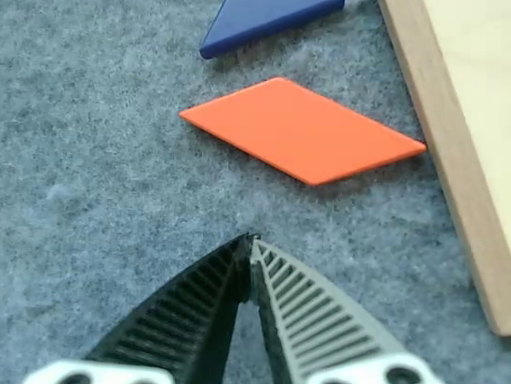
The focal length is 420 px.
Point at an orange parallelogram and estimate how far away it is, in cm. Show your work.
Pixel: (290, 127)
Edge pixels: (284, 170), (320, 95)
Size in pixels = sqrt((320 - 284)**2 + (170 - 95)**2) = 83 px
Actual size ~ 2.4 cm
Distance from the camera = focal length * actual size / size in pixels = 420 * 2.4 / 83 = 12.1 cm
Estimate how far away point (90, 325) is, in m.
0.141
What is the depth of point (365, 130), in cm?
12.1
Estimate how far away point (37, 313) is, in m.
0.145
